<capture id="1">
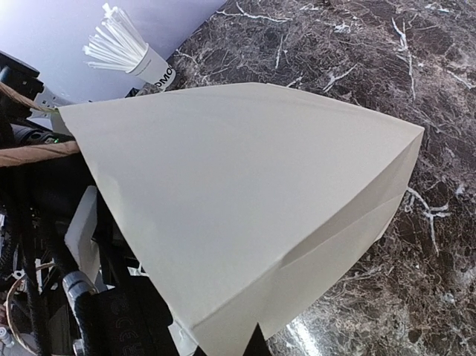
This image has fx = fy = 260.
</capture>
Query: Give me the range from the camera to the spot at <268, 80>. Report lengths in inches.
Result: 16.5
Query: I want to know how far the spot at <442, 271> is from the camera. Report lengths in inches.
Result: 7.7
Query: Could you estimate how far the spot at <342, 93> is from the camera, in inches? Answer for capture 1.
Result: 13.0
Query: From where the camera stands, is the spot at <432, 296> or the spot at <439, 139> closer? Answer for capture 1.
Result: spot at <432, 296>
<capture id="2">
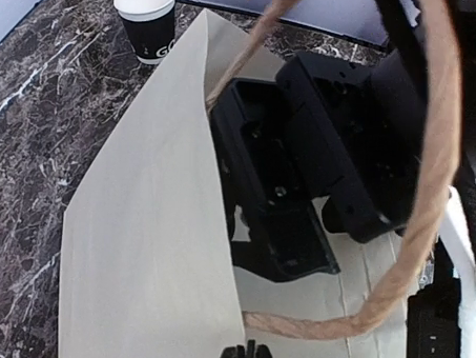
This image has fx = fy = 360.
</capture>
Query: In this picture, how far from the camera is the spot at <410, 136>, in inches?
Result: 4.2
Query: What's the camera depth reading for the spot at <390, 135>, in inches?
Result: 4.4
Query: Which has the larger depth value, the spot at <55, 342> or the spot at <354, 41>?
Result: spot at <354, 41>
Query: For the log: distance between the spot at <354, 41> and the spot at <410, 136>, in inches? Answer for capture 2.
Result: 21.4
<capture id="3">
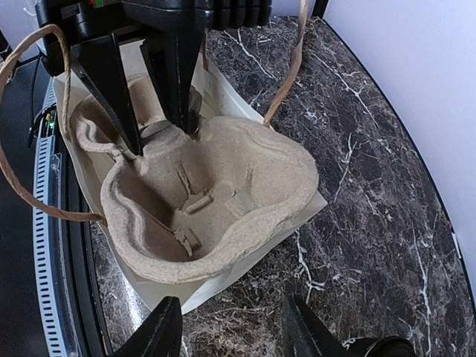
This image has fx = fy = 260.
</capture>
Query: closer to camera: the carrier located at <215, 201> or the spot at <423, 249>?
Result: carrier located at <215, 201>
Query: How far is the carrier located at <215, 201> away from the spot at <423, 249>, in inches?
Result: 18.7
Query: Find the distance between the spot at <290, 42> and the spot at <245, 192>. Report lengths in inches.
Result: 24.1
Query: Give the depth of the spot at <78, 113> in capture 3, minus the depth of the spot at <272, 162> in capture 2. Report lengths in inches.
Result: 2.5
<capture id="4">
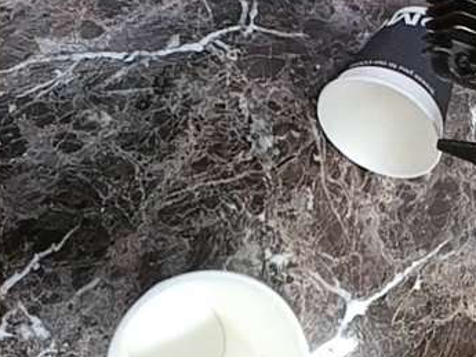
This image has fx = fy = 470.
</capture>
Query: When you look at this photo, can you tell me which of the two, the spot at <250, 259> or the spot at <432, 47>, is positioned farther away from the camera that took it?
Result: spot at <250, 259>
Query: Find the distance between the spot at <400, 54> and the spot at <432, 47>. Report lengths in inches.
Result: 6.1
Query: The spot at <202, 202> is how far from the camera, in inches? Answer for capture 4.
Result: 12.1
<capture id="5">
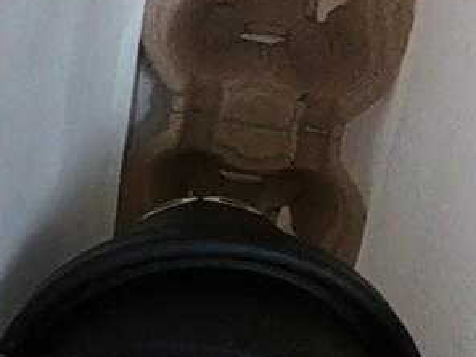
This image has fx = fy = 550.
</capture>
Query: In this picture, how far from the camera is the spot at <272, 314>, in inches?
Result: 3.4
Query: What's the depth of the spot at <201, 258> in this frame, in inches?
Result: 3.5
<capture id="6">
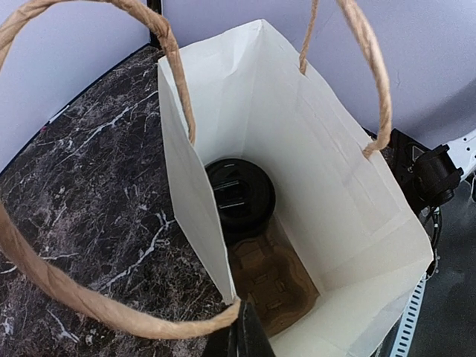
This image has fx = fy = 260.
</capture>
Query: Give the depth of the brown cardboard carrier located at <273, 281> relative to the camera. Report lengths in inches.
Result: 12.4
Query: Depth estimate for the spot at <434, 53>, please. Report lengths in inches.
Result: 14.4
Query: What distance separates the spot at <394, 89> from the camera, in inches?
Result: 18.8
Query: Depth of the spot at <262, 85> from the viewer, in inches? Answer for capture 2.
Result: 4.8
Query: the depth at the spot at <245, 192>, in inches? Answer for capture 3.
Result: 6.3
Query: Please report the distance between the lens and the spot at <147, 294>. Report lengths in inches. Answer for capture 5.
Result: 3.4
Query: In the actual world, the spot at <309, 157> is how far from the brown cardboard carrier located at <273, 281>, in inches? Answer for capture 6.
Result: 6.9
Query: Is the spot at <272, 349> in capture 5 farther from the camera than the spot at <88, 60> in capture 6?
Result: nope
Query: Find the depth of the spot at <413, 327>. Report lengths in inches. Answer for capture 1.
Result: 7.6
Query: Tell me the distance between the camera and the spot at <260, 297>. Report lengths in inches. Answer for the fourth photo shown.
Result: 7.9
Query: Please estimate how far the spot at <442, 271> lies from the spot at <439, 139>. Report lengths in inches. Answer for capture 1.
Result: 6.1
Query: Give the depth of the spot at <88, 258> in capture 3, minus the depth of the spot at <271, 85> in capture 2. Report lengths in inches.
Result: 9.4
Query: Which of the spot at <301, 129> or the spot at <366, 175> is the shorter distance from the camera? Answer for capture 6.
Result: spot at <366, 175>
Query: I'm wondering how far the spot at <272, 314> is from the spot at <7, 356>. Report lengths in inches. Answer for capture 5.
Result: 1.9
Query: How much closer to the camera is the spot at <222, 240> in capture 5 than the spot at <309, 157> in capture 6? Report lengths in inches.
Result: 5.8
